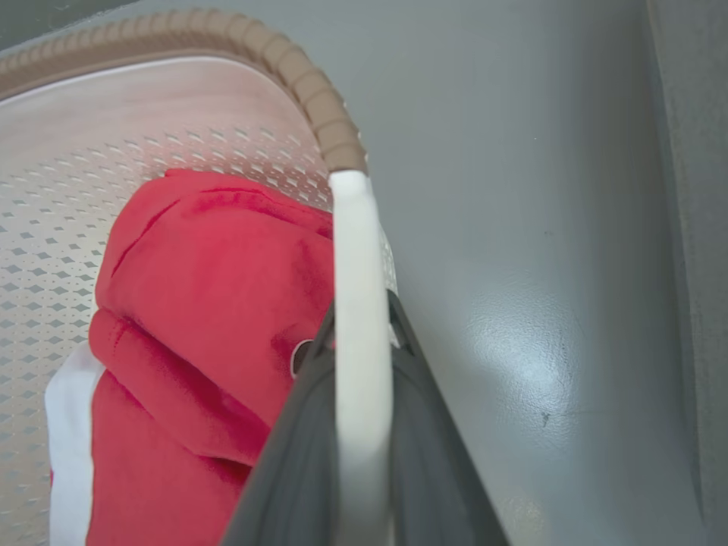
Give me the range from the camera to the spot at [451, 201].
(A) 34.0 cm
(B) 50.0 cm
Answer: A
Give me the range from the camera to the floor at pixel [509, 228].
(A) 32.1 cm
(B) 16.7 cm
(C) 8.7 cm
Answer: A
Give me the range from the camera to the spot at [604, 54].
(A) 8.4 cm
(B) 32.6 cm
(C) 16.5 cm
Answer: B
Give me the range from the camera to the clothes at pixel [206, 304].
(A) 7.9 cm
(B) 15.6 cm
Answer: B
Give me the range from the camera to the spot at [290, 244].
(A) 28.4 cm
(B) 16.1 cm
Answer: B
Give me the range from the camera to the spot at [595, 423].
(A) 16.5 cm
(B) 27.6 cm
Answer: B
